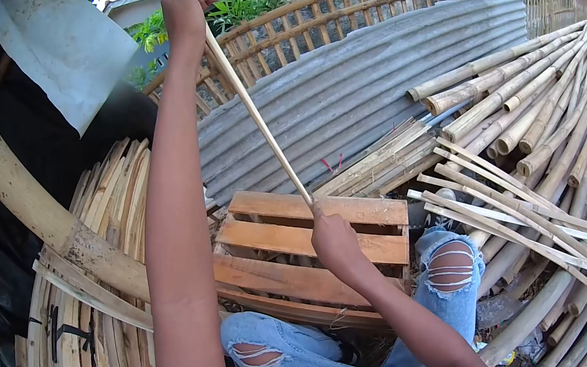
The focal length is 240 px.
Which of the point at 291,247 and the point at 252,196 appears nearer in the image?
the point at 291,247

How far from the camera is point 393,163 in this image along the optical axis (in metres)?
0.920

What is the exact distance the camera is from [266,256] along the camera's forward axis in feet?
3.524

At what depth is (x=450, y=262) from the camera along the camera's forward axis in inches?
14.17

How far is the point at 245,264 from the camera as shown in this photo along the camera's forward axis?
26.39 inches

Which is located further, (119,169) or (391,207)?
(119,169)

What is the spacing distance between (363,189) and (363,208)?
0.267 meters

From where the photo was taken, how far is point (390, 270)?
2.907 ft

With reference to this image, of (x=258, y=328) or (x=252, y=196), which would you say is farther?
(x=252, y=196)

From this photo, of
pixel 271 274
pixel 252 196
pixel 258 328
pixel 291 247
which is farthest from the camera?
pixel 252 196

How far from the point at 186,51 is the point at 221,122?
80.0cm

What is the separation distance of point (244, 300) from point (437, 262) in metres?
0.506

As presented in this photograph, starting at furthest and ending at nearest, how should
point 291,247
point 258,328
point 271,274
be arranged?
point 291,247, point 271,274, point 258,328

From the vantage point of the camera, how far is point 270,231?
0.739m

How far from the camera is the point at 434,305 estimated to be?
14.12 inches

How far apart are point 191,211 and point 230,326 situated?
373 mm

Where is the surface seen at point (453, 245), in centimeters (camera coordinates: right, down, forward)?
(30.0, 11.8, 37.7)

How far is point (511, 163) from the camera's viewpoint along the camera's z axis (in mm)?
718

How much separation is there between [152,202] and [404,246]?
616mm

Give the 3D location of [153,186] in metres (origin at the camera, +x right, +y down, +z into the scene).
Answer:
(-0.138, 0.002, 0.211)

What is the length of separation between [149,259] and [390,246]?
597 mm

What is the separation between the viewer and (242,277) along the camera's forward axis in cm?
64.9

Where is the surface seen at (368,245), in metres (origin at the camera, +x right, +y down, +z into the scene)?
(0.206, 0.172, 0.637)
